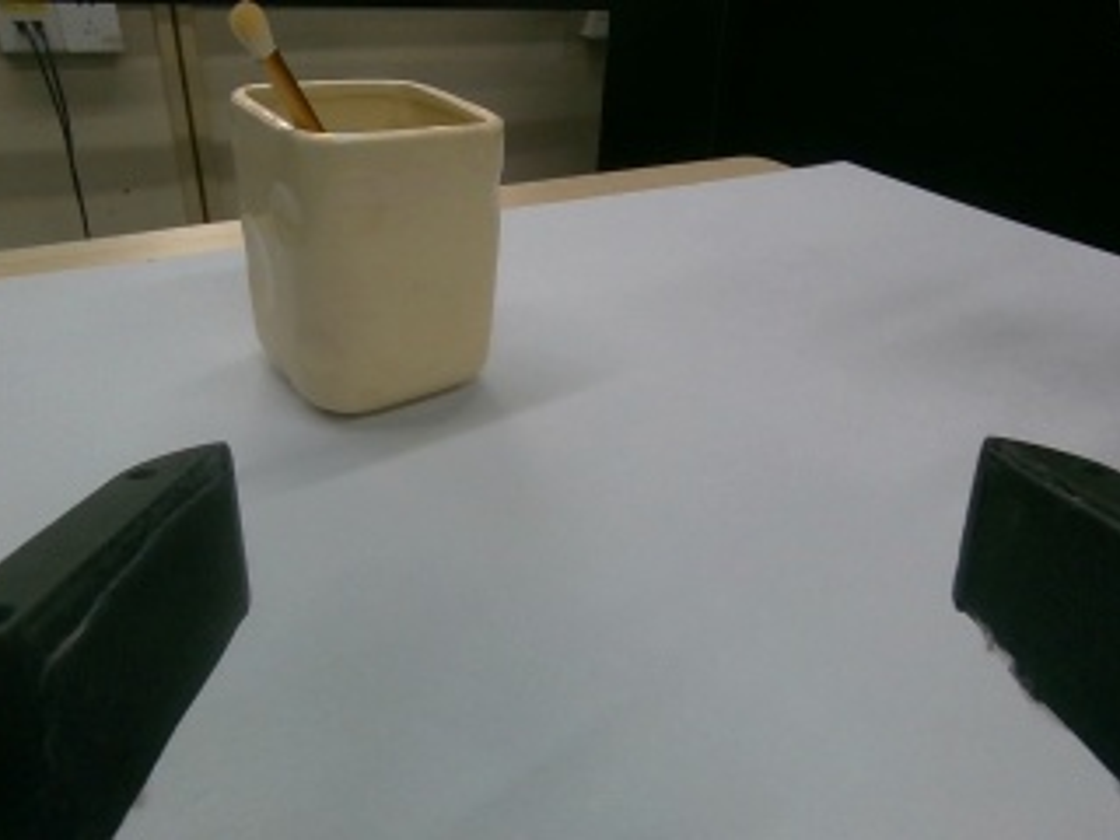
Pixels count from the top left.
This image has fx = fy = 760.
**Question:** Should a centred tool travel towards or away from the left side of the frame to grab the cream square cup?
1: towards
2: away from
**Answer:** 1

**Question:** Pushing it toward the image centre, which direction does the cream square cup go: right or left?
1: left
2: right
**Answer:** 2

